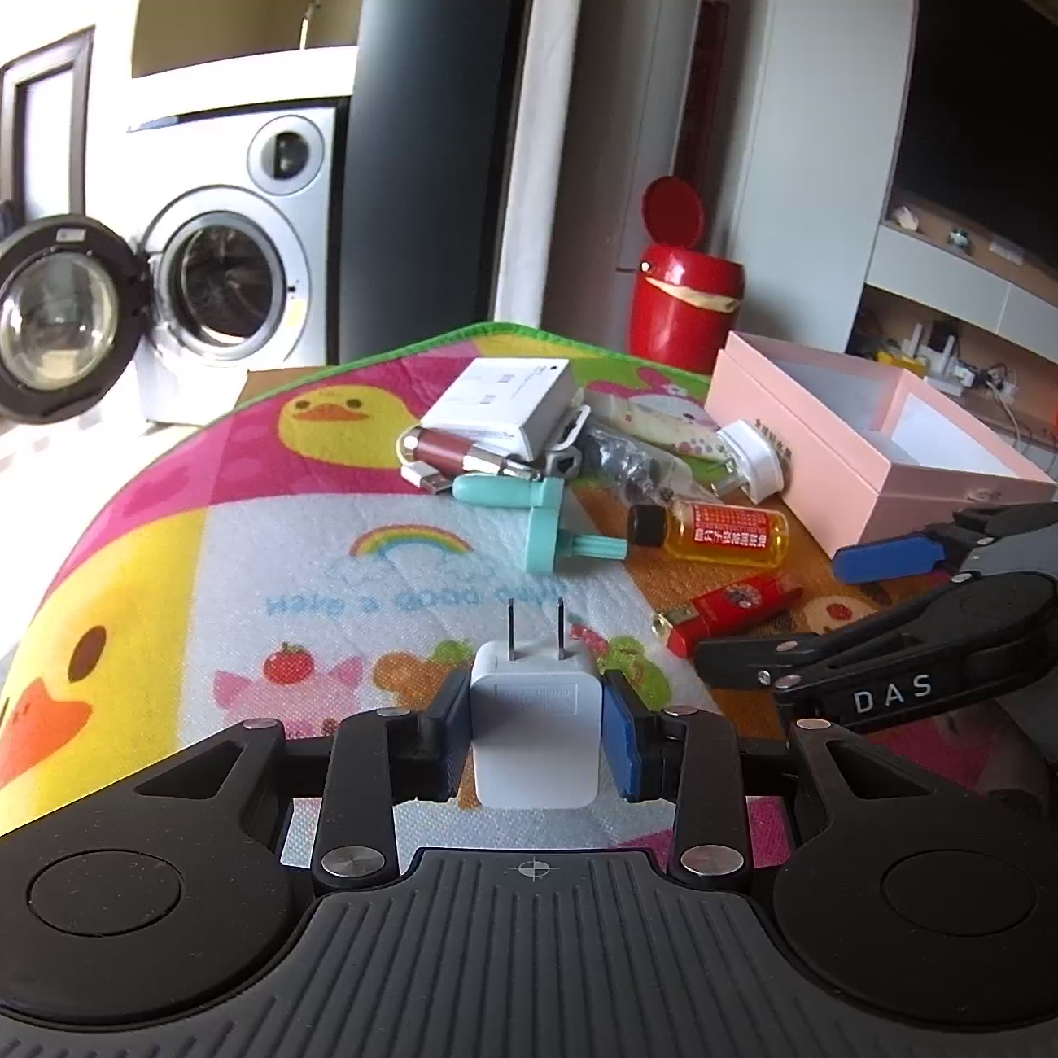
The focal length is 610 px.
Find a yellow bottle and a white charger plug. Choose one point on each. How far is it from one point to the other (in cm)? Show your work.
Yellow bottle: at (690, 531), depth ≈ 28.1 cm
White charger plug: at (536, 699), depth ≈ 13.0 cm
Difference across the image ≈ 8.3 cm
Depth difference = 28.1 − 13.0 = 15.1 cm
Distance = √(difference across the image² + depth difference²) = √(8.3² + 15.1²) = 17.2 cm
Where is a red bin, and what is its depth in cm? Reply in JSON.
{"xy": [685, 291], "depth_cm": 121.5}
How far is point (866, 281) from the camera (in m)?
1.529
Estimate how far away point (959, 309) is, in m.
1.541
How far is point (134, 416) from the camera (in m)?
1.411
